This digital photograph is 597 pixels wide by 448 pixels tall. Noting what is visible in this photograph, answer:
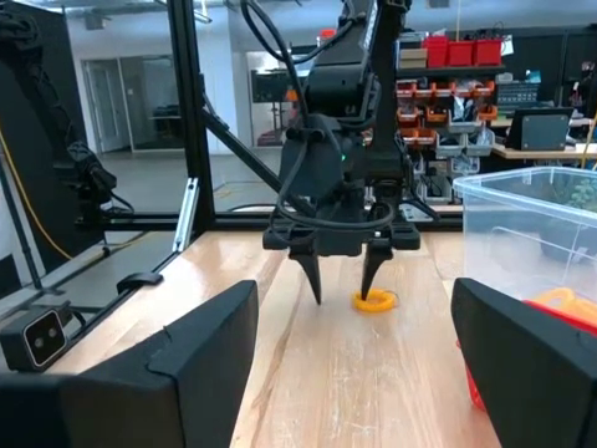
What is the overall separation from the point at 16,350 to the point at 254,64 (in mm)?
4553

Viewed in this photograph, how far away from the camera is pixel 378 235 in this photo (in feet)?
1.611

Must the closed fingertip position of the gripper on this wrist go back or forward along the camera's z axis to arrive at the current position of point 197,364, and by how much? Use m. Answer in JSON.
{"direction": "back", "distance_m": 0.042}

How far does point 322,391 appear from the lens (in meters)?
0.356

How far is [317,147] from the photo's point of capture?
1.229 feet

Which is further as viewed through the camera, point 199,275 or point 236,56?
point 236,56

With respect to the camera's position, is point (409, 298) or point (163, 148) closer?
point (409, 298)

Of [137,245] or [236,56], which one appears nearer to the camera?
[137,245]

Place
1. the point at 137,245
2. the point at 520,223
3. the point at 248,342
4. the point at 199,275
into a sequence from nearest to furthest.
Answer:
the point at 248,342, the point at 520,223, the point at 199,275, the point at 137,245

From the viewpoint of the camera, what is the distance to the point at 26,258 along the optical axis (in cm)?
251.4

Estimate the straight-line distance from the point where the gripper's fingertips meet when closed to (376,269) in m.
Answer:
0.378

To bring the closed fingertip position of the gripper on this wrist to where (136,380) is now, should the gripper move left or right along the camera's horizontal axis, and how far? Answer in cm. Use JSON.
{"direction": "left", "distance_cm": 3.8}

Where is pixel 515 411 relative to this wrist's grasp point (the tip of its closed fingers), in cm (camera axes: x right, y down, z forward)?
(2.8, 1.8, -3.2)

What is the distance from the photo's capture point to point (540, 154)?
2.009 metres

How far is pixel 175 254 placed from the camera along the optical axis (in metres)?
0.696

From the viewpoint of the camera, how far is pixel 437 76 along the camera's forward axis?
203.7 centimetres

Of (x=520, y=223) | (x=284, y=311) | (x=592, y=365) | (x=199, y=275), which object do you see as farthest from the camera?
(x=199, y=275)

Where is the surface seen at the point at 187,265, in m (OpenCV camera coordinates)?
(-0.176, 0.066, 0.645)

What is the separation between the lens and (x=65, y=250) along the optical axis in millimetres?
2794

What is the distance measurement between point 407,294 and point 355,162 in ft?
0.671

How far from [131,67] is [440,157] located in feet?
12.557

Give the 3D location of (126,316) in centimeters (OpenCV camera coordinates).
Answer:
(-21.1, 11.4, 49.9)

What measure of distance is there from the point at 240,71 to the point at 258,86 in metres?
0.345

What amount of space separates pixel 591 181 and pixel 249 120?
433.0 centimetres

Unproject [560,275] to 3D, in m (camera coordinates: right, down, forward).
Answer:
(0.276, 0.054, 0.410)

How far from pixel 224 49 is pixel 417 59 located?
310.1 cm

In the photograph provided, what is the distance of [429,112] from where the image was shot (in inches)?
83.80
